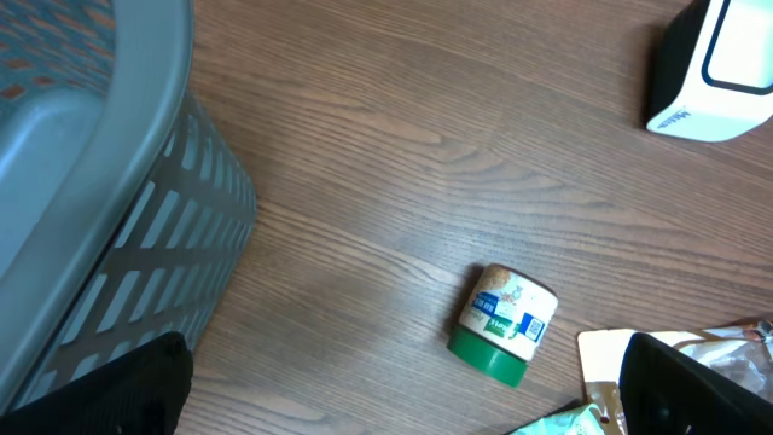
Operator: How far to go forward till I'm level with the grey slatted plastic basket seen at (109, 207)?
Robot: 20 mm
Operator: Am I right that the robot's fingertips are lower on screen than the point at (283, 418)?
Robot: no
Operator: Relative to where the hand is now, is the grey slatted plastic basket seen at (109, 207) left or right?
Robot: left
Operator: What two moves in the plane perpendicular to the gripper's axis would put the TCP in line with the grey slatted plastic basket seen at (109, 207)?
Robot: left by 70 mm, then up by 31 mm
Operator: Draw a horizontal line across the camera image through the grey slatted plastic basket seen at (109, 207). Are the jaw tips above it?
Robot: no
